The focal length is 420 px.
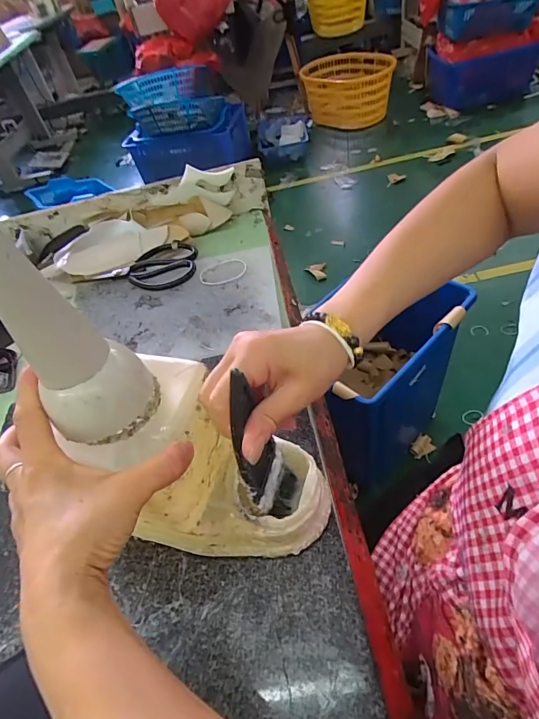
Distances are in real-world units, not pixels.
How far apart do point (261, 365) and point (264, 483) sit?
0.097 meters

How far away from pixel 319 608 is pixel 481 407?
108.1 cm

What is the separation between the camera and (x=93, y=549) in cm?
21.3

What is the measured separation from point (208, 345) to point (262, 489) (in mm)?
230

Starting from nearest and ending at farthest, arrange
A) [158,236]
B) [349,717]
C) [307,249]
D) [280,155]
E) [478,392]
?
[349,717] < [158,236] < [478,392] < [307,249] < [280,155]

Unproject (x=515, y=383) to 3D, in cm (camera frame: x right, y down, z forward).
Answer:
(13.6, 1.3, 23.1)

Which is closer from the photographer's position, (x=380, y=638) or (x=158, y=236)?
(x=380, y=638)

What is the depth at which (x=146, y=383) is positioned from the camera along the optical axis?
28.8 centimetres

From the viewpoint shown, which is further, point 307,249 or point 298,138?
point 298,138

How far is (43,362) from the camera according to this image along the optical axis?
24.9 cm

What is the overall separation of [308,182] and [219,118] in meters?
0.595

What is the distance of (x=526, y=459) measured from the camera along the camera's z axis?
0.213 m

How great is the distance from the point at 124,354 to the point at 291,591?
21.0 centimetres

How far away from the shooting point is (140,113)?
2209mm

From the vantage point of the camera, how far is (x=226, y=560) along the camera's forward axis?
1.076ft

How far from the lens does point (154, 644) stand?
301mm

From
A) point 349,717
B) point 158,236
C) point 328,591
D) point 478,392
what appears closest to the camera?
point 349,717

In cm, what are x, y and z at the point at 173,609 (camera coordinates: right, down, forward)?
(-7.2, 18.7, 31.3)

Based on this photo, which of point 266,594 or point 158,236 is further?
point 158,236

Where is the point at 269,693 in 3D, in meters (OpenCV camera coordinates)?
(0.000, 0.215, 0.270)

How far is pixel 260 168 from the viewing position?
2.263 ft

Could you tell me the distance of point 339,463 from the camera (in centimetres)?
42.5

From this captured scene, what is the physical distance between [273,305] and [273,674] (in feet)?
1.223
